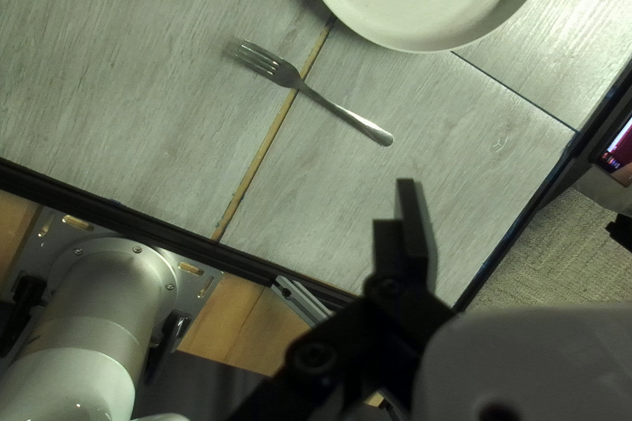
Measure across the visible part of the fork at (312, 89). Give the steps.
Real size ≈ 17.7 cm
Opposite edges: (239, 47), (393, 137)
Apparent size = sqrt((393 - 239)^2 + (137 - 47)^2) = 178 px
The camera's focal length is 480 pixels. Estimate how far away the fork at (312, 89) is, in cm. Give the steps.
Distance = focal length * real size / apparent size = 480 * 17.7 / 178 = 47.7 cm
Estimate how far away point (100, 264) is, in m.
0.464
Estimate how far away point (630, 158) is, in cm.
60.3
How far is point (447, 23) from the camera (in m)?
0.468
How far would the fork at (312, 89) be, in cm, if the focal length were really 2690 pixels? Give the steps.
Distance = focal length * real size / apparent size = 2690 * 17.7 / 178 = 267.5 cm
